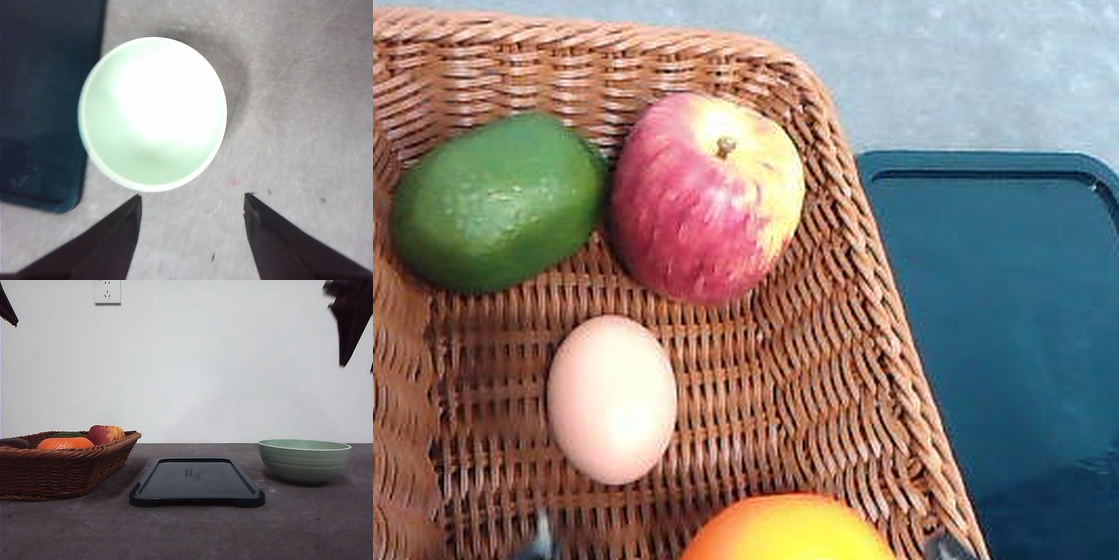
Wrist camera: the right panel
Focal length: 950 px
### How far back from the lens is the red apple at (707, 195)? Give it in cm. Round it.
33 centimeters from the camera.

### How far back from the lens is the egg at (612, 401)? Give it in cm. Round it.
31 centimeters from the camera.

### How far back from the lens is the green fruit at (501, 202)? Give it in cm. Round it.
32 centimeters from the camera.

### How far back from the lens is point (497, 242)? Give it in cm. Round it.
32 centimeters from the camera.

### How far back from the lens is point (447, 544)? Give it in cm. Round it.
31 centimeters from the camera.

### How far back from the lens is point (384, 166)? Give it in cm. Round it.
36 centimeters from the camera.

